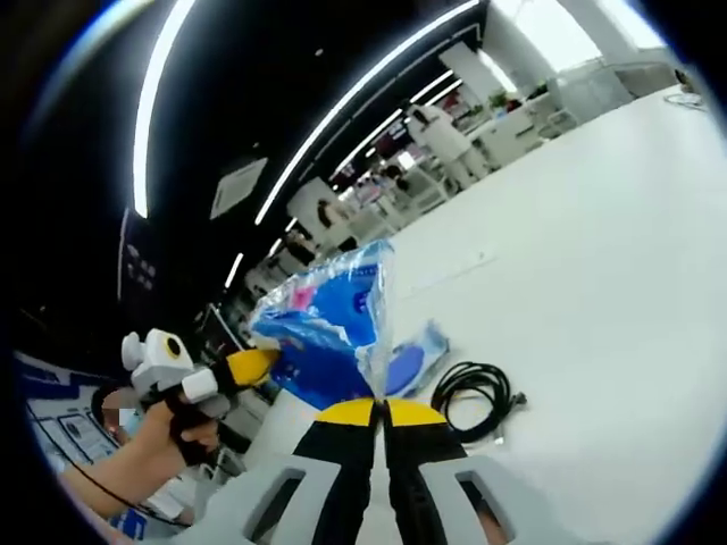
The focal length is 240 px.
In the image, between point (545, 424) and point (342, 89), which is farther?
point (342, 89)

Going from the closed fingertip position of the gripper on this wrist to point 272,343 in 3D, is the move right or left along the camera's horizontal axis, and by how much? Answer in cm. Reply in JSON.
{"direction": "left", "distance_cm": 9.9}

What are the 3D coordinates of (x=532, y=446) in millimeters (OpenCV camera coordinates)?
(153, 160, 156)

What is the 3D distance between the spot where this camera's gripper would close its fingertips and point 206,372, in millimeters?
157

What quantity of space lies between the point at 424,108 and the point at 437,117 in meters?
0.188

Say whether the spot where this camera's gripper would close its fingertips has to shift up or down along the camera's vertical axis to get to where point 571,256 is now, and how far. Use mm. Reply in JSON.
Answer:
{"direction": "up", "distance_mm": 99}

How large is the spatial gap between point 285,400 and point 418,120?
271.6 cm

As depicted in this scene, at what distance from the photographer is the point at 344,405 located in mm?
94

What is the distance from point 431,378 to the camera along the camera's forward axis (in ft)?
1.121

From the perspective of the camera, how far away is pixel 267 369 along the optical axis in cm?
18.2

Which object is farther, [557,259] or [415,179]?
[415,179]

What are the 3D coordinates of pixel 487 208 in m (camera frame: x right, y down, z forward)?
(0.336, -0.225, 0.638)

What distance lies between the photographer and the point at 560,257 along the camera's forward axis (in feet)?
0.989

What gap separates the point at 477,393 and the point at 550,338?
0.115 m

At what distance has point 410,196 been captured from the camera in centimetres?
267.2

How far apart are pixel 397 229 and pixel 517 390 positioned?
3074mm

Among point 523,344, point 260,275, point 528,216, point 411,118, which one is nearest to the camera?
point 523,344

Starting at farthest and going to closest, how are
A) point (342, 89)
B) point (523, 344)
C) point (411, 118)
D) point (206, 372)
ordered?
point (342, 89)
point (411, 118)
point (523, 344)
point (206, 372)

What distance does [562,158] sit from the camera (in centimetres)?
48.2

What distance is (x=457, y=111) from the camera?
4.094 m

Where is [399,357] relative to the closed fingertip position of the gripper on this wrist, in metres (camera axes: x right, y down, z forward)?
(0.032, 0.079, 0.296)

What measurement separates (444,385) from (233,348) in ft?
2.498

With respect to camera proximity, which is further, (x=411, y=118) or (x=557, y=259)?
(x=411, y=118)

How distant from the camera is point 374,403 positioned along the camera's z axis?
0.100 meters

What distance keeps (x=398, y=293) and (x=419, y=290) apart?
91 mm

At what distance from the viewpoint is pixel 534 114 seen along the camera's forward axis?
6.259 feet

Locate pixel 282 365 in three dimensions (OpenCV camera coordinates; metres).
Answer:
(-0.078, 0.069, 0.184)
